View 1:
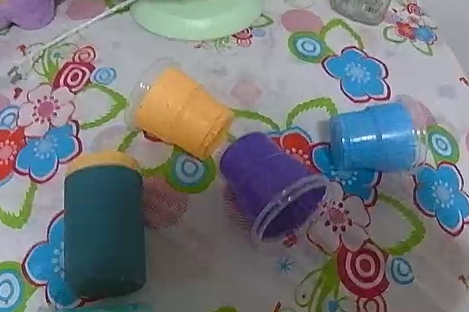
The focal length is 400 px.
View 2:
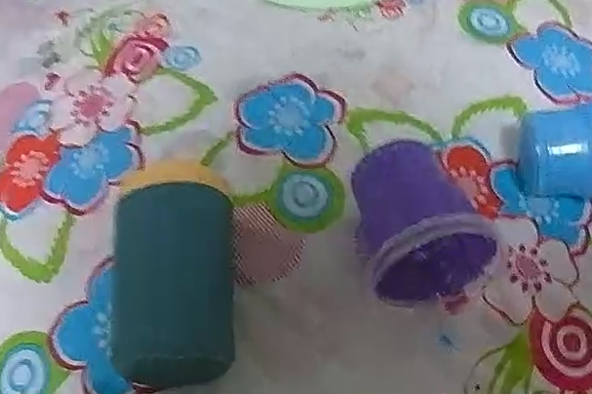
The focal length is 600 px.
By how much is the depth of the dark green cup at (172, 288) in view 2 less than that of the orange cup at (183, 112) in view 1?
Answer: 2.1 inches
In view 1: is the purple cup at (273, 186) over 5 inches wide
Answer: no
